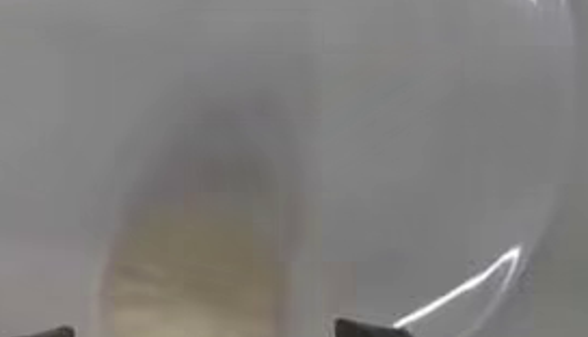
Q: Estimate the distance from the camera to the spot at x=117, y=22. (in mm) Use a full sentence.
A: The distance between the lens and the spot at x=117, y=22 is 303 millimetres.
Q: what is distance of the spot at x=117, y=208 to the camera
(in mm) Use a full sentence.
A: From where the picture was taken, the spot at x=117, y=208 is about 307 millimetres away.
Q: What's the camera's distance to the baozi @ x=191, y=290 in mm? Tell me briefly.
A: Measured from the camera, the baozi @ x=191, y=290 is 307 millimetres away.
Q: Estimate depth: the spot at x=381, y=297. (in mm) Use a full sentence.
A: The estimated depth of the spot at x=381, y=297 from the camera is 345 millimetres.
Q: Distance of the spot at x=509, y=137 from the lens in mm? Use a full sentence.
A: Along the camera's viewing axis, the spot at x=509, y=137 is 351 millimetres out.
Q: the depth at the spot at x=63, y=169 in mm? Use a full sentence.
A: Measured from the camera, the spot at x=63, y=169 is 299 millimetres away.
Q: What's the depth to the spot at x=277, y=262 in mm? Use a full sentence.
A: Judging by eye, the spot at x=277, y=262 is 328 millimetres from the camera.
